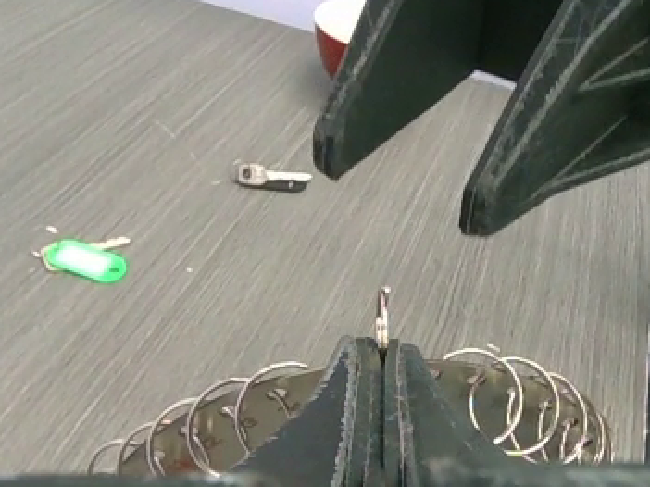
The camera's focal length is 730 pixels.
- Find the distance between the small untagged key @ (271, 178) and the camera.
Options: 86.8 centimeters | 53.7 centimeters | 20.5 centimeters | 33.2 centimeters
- 53.7 centimeters
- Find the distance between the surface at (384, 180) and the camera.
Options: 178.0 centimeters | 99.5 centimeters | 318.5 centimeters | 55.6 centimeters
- 55.6 centimeters
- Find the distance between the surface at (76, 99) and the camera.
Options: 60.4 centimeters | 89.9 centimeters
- 60.4 centimeters
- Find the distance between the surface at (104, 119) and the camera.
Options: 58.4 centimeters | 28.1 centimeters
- 58.4 centimeters
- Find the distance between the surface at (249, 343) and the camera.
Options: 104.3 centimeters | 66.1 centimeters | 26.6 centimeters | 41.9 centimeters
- 41.9 centimeters
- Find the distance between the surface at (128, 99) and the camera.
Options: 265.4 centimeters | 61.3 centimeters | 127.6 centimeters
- 61.3 centimeters
